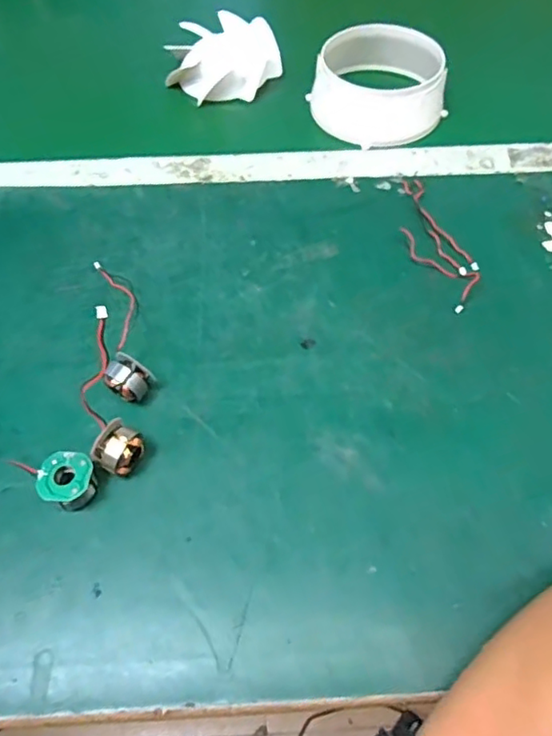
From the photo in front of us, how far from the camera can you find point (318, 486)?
1.139 feet

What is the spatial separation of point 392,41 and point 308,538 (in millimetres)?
455

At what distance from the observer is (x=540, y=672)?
0.244 metres

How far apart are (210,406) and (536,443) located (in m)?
0.210

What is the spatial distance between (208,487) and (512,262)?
0.955 feet

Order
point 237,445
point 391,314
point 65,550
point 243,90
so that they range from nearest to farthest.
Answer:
point 65,550, point 237,445, point 391,314, point 243,90

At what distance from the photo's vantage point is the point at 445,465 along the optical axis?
0.356 meters

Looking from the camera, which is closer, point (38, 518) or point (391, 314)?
point (38, 518)

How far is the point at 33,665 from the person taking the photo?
0.294 metres

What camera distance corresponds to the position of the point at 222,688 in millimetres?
290

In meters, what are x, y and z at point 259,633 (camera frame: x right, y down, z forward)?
(-0.009, 0.142, 0.305)

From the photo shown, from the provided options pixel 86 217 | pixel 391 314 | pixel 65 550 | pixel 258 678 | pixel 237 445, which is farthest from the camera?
pixel 86 217

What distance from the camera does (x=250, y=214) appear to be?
1.551ft

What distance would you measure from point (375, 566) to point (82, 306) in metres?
0.275

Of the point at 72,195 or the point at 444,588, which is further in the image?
the point at 72,195

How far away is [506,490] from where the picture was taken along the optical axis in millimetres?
345

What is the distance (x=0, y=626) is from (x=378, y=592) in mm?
204

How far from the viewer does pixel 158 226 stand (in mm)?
467

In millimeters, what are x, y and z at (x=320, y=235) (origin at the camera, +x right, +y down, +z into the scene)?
(36, -108, 463)

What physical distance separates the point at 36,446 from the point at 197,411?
0.103 m

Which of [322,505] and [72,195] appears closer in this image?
[322,505]

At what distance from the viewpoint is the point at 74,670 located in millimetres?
295

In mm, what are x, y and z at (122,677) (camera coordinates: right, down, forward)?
(-79, 159, 293)
